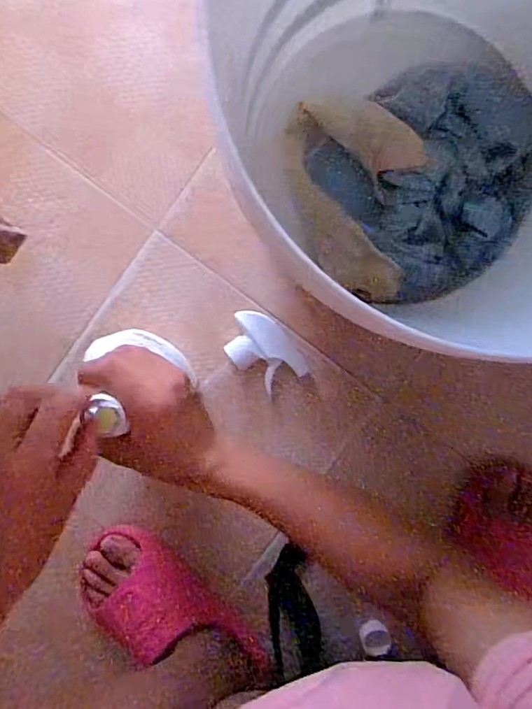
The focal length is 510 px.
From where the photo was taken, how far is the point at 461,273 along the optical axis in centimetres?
47.7

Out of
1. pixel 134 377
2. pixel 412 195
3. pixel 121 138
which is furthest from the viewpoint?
pixel 121 138

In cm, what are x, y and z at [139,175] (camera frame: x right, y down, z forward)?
(-12.8, -18.2, 52.3)

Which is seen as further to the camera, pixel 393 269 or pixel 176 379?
pixel 393 269

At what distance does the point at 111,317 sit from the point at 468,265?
357 mm

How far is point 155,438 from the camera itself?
1.141ft

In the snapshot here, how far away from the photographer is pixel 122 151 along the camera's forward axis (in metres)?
0.521

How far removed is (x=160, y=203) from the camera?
1.719ft

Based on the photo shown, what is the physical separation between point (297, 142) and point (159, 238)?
0.547 feet

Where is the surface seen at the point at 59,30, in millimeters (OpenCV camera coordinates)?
(-207, -325, 516)

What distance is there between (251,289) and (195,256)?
67mm

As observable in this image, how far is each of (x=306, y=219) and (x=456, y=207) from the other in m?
0.138

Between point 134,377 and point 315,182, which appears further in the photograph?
point 315,182

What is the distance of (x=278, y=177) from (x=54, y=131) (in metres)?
0.237

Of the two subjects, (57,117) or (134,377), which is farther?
(57,117)

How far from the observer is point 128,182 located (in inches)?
20.73

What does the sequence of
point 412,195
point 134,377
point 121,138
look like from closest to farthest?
point 134,377 → point 412,195 → point 121,138

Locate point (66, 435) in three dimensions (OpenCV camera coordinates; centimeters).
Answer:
(-11.1, 4.5, 28.8)

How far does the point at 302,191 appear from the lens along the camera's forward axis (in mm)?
499

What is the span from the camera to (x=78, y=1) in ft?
1.671

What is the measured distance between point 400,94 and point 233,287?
0.238 m

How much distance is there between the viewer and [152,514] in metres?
0.563

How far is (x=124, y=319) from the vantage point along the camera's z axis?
0.541 metres
